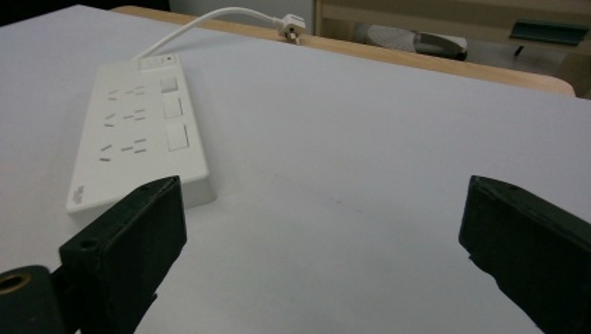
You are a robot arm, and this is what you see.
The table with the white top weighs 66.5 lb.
> Say the depth of the spot at pixel (194,212). Measure in cm.
20.3
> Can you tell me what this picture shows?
A white power strip with its cord lies on a white tabletop, with two dark gripper fingers reaching in from the lower left and right.
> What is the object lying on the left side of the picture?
A white power strip
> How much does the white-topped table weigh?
The white-topped table weighs 66.5 lb.
> Of the spot at pixel (261,244) and the power strip at (135,131), which sits deeper in the scene?
power strip at (135,131)
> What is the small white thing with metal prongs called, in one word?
Plug
> dist the spot at pixel (494,84) to the power strip at (135,131) (cm)?
35.5
